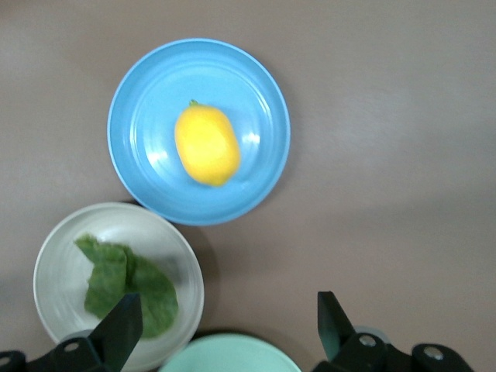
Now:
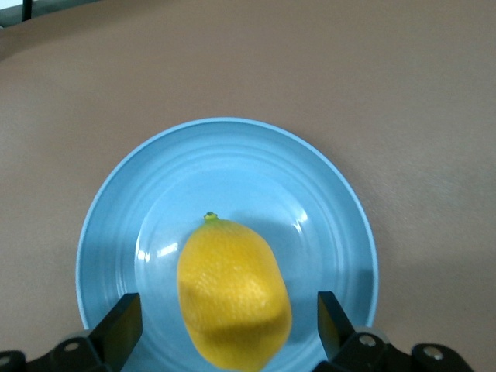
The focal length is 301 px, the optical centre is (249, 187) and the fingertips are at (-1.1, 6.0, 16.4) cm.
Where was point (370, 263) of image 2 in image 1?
[285, 130]
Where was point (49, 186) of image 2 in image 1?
[76, 84]
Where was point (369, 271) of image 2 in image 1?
[284, 134]
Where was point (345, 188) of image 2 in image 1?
[275, 89]
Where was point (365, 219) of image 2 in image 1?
[283, 104]
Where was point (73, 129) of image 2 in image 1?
[89, 43]
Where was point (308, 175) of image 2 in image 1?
[254, 80]
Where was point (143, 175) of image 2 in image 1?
[147, 77]
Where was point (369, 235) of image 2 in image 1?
[286, 116]
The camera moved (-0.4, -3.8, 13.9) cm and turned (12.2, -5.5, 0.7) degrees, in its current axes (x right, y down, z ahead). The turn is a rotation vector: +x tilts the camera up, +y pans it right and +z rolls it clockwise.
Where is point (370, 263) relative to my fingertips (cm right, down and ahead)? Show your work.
Same point in image 1: (285, 130)
Lens distortion: small
Without the rotation = (285, 130) rotated by (-12.2, 5.5, -0.7) degrees = (314, 194)
Disparity in y = 194 − 263 = -69 px
Pixels from centre = 194 − 187 = 7 px
Depth = (focal length × move down − pixels from centre × move ahead) / disparity = (301 × (-3.8) − 7 × 13.9) / (-69) = (-1143.8 − 97.3) / (-69) = -1241.1 / (-69) = 18.0 cm
Right of the camera = (x − centre x) × depth / focal length = (370 − 249) × 18.0 / 301 = 7.2 cm
Down from the camera = (y − centre y) × depth / focal length = (263 − 187) × 18.0 / 301 = 4.5 cm
From the fingertips = (right, down, depth) − fingertips = (7.2, 4.5, 18.0) − (-1.1, 6.0, 16.4) = (8.3, -1.5, 1.6) cm
Would closing now pinch that exact spot? no
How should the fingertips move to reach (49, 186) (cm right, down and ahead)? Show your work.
Same point in image 1: (76, 84)
Lens distortion: small
Without the rotation = (76, 84) rotated by (-12.2, 5.5, -0.7) degrees = (119, 157)
Disparity in x = 119 − 49 = 70 px
Pixels from centre = 119 − 249 = -130 px
Depth = (focal length × move right − pixels from centre × move ahead) / disparity = (301 × (-0.4) − (-130) × 13.9) / 70 = (-120.4 − (-1807)) / 70 = 1686.6 / 70 = 24.1 cm
Right of the camera ≈ -16.2 cm
Down from the camera ≈ -0.1 cm
From the fingertips = (right, down, depth) − fingertips = (-16.2, -0.1, 24.1) − (-1.1, 6.0, 16.4) = (-15.1, -6.1, 7.7) cm
Would closing now pinch that exact spot? no
